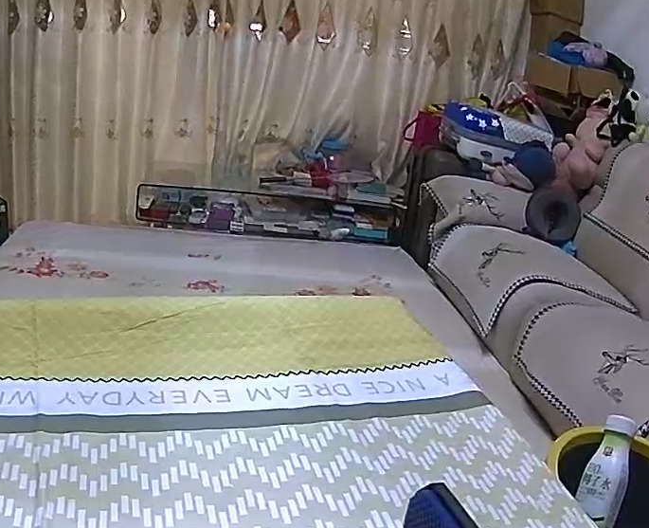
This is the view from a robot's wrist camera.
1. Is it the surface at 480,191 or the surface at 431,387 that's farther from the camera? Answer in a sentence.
Of the surface at 480,191 and the surface at 431,387, the more distant from the viewpoint is the surface at 480,191.
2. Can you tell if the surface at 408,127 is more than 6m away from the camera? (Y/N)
N
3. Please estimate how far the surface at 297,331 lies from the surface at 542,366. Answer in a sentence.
From the surface at 297,331 to the surface at 542,366 it is 1.15m.
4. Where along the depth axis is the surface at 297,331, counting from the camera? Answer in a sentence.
Along the camera's viewing axis, the surface at 297,331 is 0.59m out.
